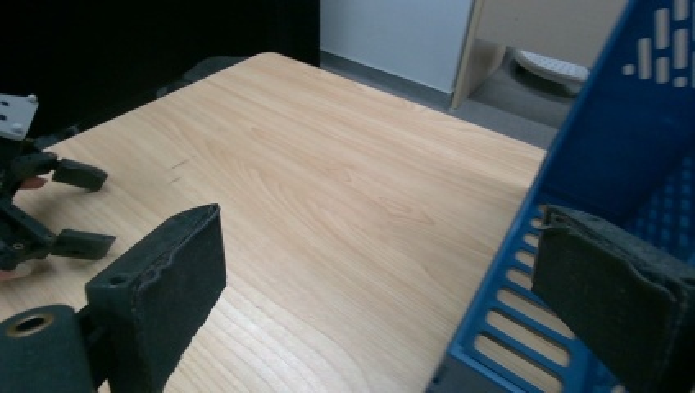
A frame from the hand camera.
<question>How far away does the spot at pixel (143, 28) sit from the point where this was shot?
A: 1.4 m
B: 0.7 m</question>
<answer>A</answer>
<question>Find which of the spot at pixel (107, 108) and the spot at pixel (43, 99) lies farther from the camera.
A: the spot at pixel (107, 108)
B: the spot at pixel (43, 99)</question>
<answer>A</answer>
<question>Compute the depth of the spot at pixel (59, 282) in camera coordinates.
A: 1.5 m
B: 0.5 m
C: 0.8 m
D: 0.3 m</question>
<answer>D</answer>
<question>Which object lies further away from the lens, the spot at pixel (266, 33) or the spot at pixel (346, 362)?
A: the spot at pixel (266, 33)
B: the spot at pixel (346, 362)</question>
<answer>A</answer>
